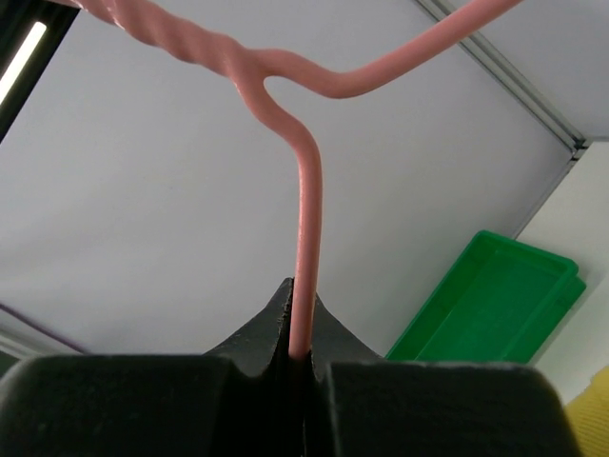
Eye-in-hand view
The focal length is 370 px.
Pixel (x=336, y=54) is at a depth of 71 cm.
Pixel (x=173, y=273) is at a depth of 77 cm.
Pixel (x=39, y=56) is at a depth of 247 cm.
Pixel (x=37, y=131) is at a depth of 67 cm.
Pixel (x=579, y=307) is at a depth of 59 cm.
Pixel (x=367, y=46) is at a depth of 72 cm.
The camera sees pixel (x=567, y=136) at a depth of 80 cm.
